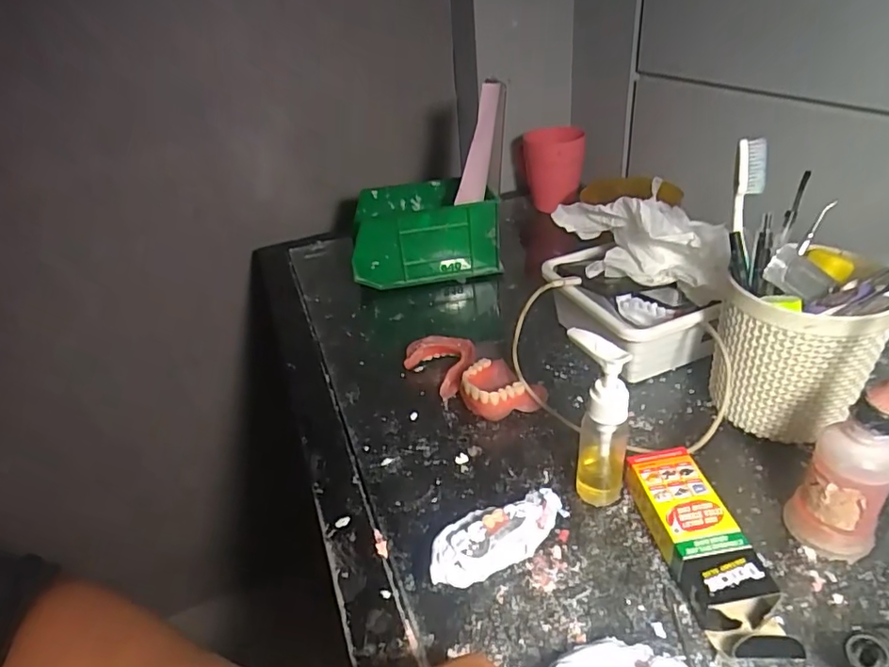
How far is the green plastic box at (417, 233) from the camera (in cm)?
64.3
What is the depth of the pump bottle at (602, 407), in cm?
33.5
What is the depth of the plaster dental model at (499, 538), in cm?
32.0
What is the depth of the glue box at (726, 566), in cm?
30.9
